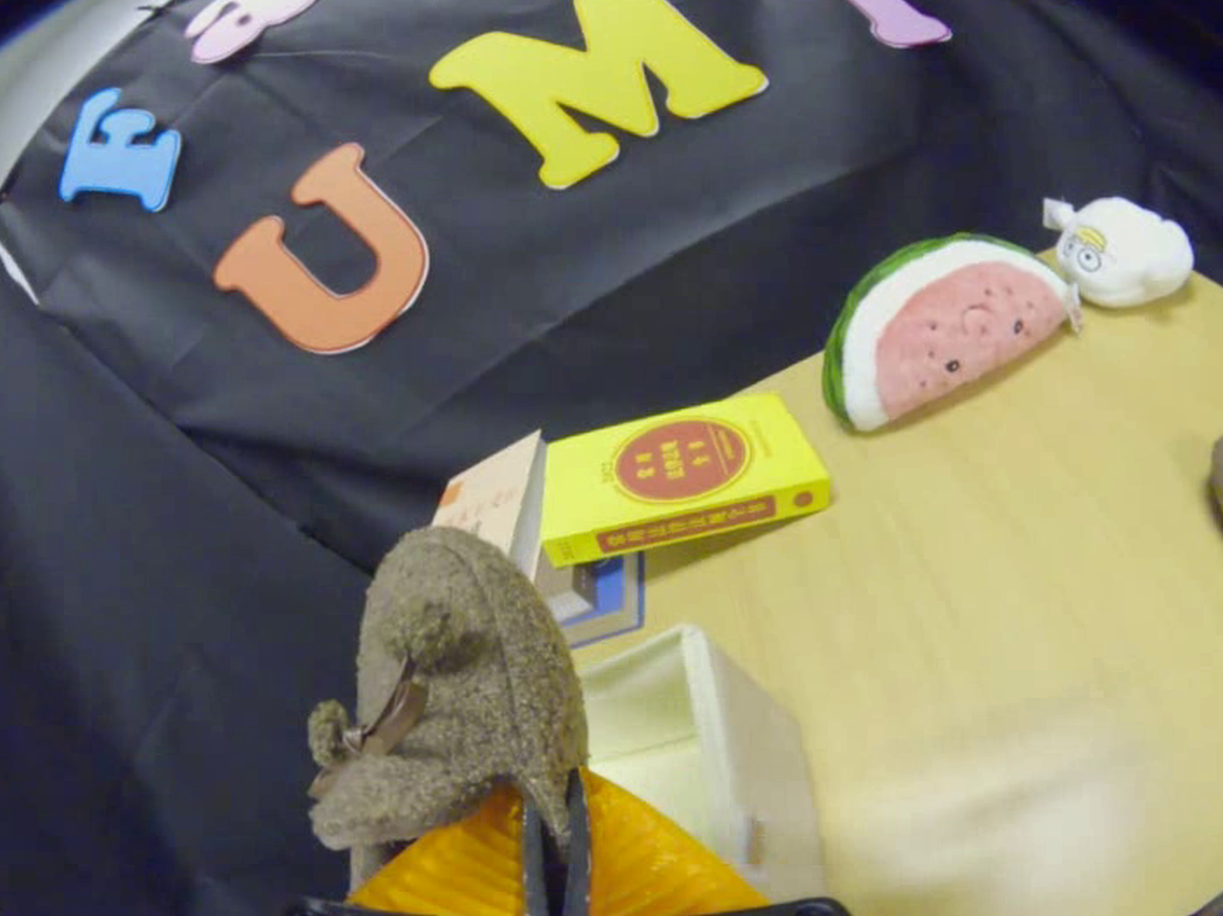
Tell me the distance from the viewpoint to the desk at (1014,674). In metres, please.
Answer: 0.261 metres
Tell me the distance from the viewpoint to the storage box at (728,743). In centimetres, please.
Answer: 22.2 centimetres
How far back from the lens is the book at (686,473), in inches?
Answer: 20.2 inches
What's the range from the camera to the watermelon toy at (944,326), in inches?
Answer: 15.7 inches
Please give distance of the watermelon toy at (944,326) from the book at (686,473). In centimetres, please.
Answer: 30.4 centimetres
